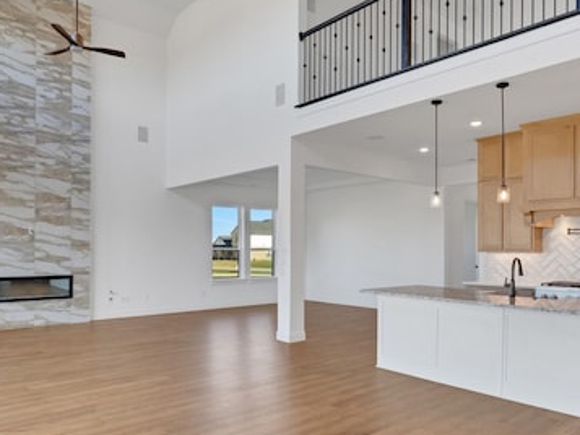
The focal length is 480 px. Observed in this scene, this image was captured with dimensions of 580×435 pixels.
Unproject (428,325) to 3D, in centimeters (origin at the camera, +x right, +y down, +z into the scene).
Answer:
(139, 109, 479)

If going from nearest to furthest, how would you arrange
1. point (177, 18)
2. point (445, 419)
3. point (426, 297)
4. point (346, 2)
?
point (445, 419) < point (426, 297) < point (346, 2) < point (177, 18)

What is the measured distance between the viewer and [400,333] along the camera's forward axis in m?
5.04

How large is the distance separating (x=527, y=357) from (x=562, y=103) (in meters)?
2.74

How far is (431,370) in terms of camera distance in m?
4.72

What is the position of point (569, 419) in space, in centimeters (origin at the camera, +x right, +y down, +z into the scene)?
(217, 157, 364)

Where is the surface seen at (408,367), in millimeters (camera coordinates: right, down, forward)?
(1233, 1567, 4926)

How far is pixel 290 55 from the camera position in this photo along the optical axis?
6.78 metres

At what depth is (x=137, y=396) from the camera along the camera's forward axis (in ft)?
13.8

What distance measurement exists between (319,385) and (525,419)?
1775 mm

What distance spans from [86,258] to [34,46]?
12.0 ft

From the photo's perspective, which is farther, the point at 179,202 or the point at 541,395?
the point at 179,202

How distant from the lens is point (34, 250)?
8073 millimetres

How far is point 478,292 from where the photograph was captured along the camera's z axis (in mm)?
5019

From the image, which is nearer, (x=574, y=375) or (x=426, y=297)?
(x=574, y=375)

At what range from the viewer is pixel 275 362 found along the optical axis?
541 cm

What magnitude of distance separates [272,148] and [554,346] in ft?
14.5

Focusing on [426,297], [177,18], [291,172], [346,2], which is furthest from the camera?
[177,18]

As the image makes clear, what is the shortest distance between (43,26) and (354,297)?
7910mm

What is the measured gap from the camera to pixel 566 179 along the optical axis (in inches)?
220

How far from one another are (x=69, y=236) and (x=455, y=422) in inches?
282

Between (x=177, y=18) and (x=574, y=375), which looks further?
(x=177, y=18)

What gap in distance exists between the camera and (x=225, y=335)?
718 cm
